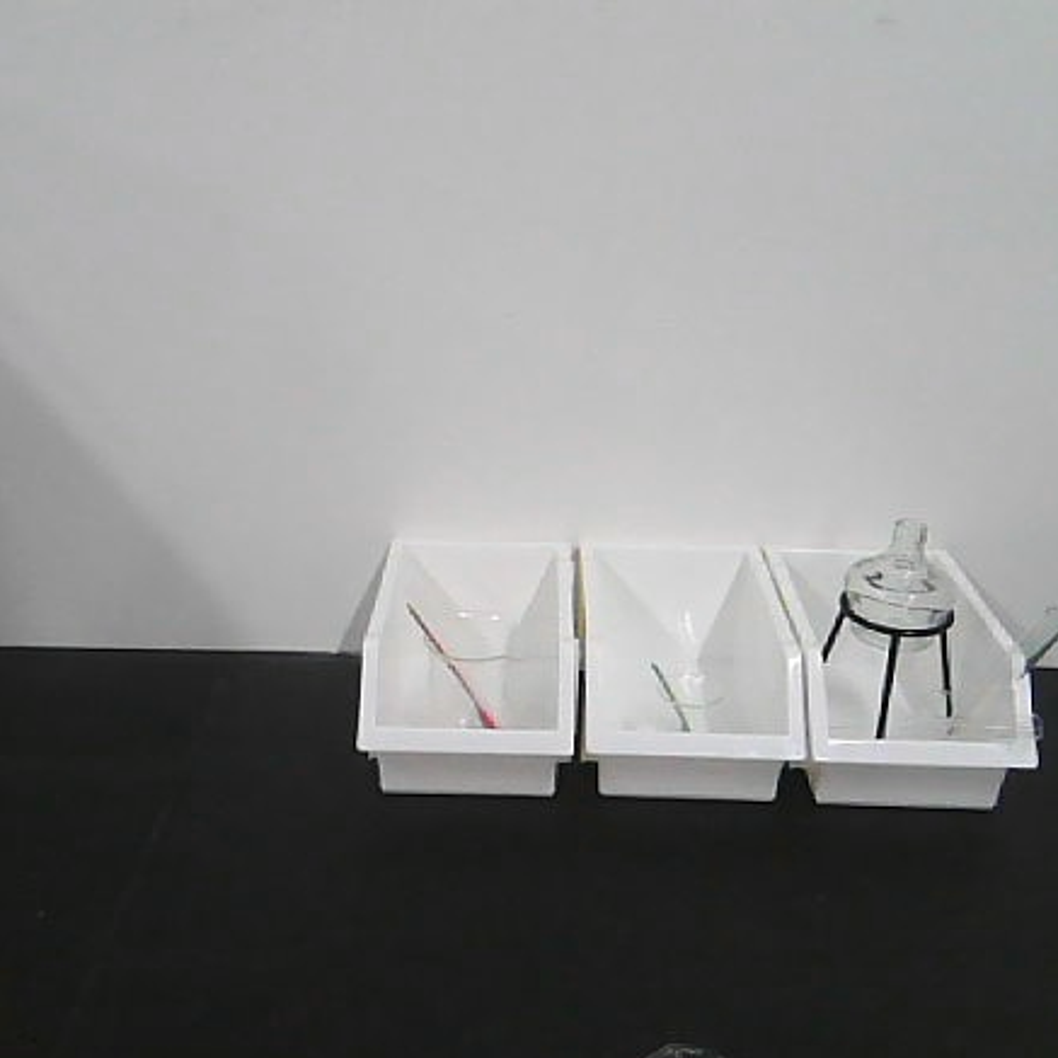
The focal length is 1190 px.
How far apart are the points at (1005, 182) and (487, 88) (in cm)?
39.7
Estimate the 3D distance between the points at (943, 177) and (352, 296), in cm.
46.2
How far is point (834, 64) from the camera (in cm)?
87.2
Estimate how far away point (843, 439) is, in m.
0.981
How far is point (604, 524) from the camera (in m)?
1.019
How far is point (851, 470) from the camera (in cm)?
99.4
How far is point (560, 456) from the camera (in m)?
0.996
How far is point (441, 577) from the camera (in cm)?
103.2
